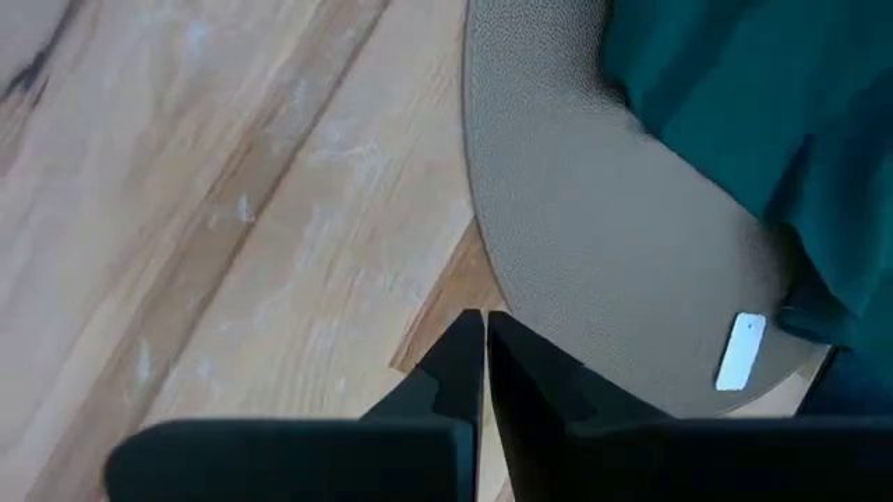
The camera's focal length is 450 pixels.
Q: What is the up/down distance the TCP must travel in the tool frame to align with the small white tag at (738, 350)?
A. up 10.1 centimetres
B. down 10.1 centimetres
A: B.
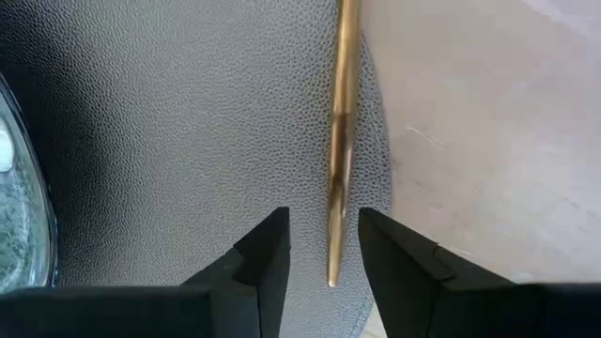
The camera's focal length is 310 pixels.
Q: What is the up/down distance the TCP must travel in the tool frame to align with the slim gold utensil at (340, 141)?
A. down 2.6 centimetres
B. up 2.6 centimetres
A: B.
